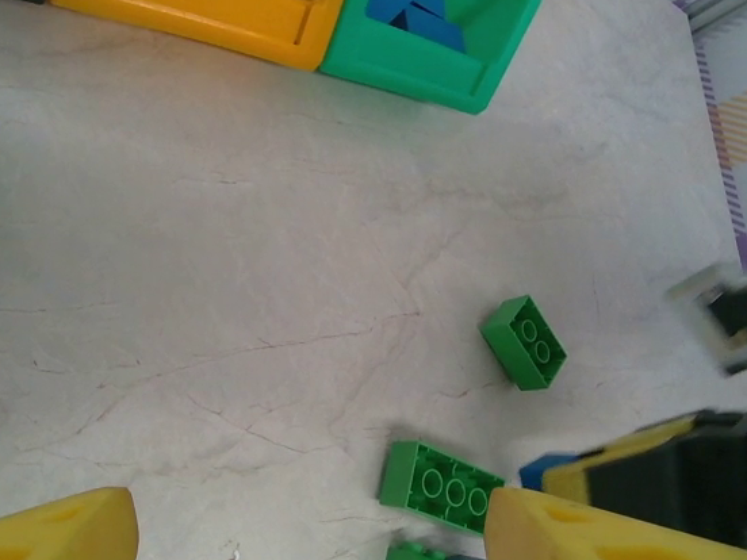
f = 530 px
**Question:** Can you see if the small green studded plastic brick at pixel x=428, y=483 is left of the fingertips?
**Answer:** Nope

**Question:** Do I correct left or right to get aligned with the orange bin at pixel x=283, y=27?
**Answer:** left

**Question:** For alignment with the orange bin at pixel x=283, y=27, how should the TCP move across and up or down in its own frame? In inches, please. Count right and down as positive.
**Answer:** (-0.4, -3.4)

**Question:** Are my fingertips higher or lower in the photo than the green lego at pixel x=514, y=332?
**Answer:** Lower

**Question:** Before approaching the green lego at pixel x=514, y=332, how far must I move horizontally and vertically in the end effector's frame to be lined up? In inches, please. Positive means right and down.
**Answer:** (4.8, 2.9)

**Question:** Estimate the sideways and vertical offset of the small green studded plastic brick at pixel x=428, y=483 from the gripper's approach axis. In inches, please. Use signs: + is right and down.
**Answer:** (2.3, 4.5)

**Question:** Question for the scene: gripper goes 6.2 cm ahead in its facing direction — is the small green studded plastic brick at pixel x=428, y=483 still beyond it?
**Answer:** Yep

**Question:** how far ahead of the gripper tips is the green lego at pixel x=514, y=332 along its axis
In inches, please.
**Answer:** 8.2

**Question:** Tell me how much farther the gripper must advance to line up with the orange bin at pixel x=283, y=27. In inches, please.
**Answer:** 8.1

